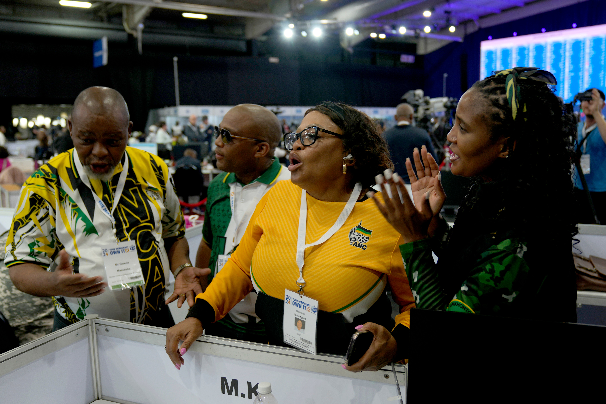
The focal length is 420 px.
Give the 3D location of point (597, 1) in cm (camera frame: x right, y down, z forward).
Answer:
(708, -482, 1015)

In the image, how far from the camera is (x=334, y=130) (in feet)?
4.13

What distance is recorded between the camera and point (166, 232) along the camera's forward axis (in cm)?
170

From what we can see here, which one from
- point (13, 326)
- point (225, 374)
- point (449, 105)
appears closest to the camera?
point (225, 374)

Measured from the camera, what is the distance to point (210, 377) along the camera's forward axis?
1109 millimetres

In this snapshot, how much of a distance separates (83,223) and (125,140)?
314mm

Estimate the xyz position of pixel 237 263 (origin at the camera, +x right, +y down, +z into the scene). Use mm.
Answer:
(-205, 193, 1316)

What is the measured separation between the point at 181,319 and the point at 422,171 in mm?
2031

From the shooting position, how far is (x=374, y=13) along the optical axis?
457 inches

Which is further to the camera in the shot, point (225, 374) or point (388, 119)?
point (388, 119)

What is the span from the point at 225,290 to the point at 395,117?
382cm

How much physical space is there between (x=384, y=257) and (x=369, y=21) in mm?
12716

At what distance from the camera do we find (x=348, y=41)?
49.0 feet

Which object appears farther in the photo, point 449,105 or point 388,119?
point 388,119

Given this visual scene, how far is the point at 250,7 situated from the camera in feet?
40.2

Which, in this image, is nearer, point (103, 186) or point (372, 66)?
point (103, 186)

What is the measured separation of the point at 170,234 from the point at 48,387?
0.70 metres

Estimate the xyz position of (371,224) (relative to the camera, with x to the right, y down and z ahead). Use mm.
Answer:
(185, 60, 1143)

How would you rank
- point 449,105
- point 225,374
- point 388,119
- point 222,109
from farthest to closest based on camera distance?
point 388,119 → point 222,109 → point 449,105 → point 225,374

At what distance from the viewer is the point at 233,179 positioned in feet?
5.77

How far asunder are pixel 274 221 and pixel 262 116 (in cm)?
68

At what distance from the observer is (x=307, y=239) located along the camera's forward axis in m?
1.17

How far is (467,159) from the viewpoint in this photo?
947mm
